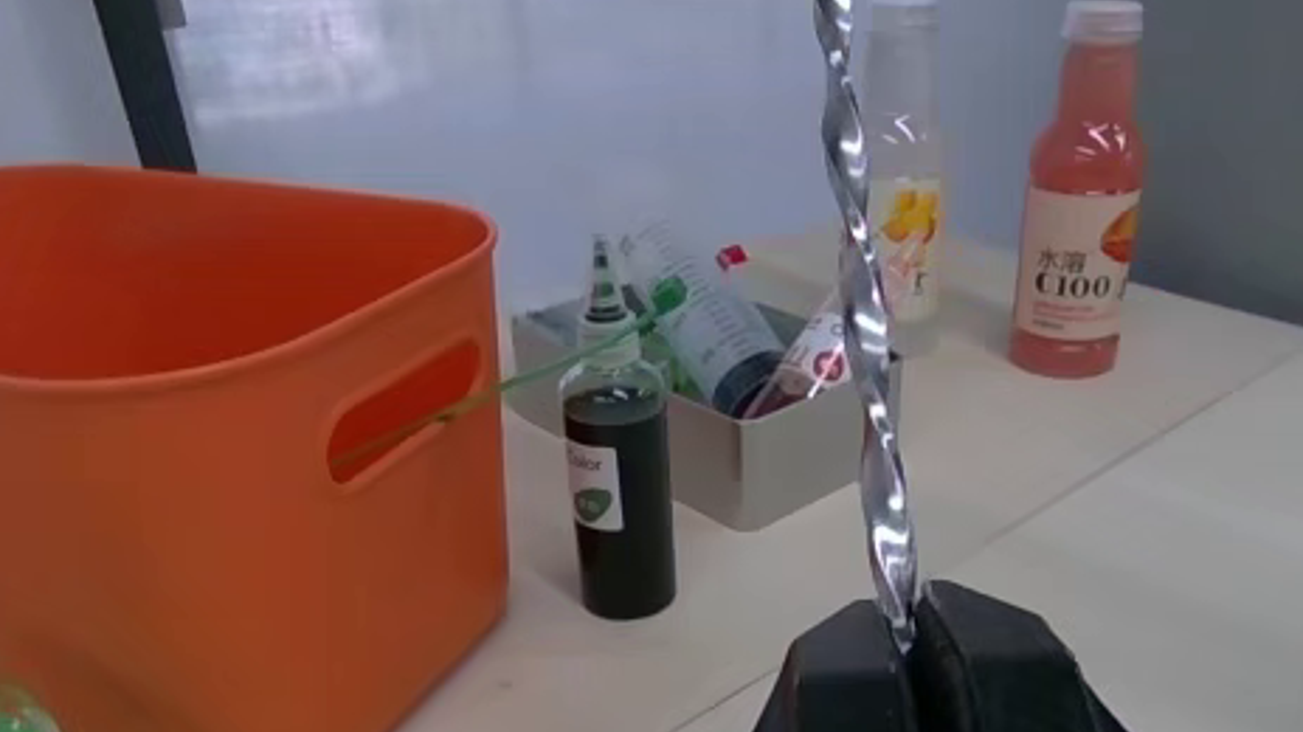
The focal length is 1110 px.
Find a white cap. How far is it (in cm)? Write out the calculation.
Location: (1096, 21)
Edge pixels: (1065, 21), (1141, 21)
Size in pixels = 1141 − 1065 = 76 px
Physical size ≈ 3.9 cm
Distance from the camera = focal length × physical size ÷ size in pixels = 1110 × 3.9 ÷ 76 = 57.0 cm
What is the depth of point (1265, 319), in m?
0.727
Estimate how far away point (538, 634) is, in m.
0.429
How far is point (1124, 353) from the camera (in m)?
0.674
